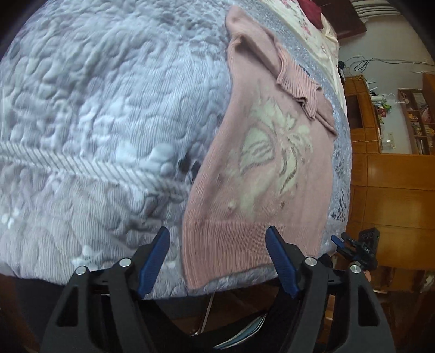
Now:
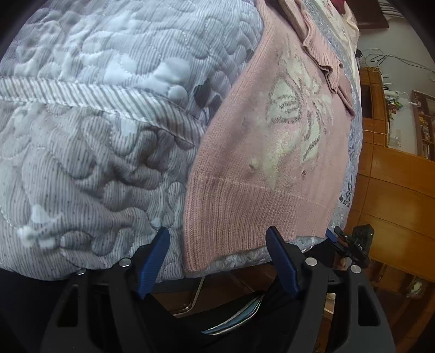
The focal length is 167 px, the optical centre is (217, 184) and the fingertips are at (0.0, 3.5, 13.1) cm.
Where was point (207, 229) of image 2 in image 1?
[201, 258]
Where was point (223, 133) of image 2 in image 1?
[204, 188]
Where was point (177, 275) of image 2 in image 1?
[182, 293]
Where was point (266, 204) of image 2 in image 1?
[248, 235]
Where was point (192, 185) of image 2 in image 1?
[185, 228]
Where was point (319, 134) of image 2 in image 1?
[295, 166]
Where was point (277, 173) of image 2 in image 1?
[255, 209]
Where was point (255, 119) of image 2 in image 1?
[229, 173]
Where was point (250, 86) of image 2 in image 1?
[222, 149]
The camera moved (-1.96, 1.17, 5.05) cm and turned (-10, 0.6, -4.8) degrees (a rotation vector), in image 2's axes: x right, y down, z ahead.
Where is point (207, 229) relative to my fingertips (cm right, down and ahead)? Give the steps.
Match in image 1: (201, 258)
Lens distortion: too large to triangulate
Depth by eye ≈ 13.7 cm
Right of the camera = (x - centre x) · depth / focal length = (207 - 217) · 13.7 / 167 = -0.8 cm
Down from the camera = (y - centre y) · depth / focal length = (229 - 184) · 13.7 / 167 = 3.7 cm
From the fingertips = (right, down, depth) - fingertips = (-0.8, 3.7, 13.7) - (0.0, 3.5, 13.1) = (-0.8, 0.2, 0.6) cm
Between the fingers? maybe
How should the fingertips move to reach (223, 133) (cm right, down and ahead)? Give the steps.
Match in image 1: (204, 188)
Lens distortion: too large to triangulate
Depth by eye ≈ 11.9 cm
Right of the camera ≈ 0.5 cm
Down from the camera ≈ -3.8 cm
From the fingertips = (right, down, depth) - fingertips = (0.5, -3.8, 11.9) - (0.0, 3.5, 13.1) = (0.5, -7.3, -1.2) cm
Between the fingers? no
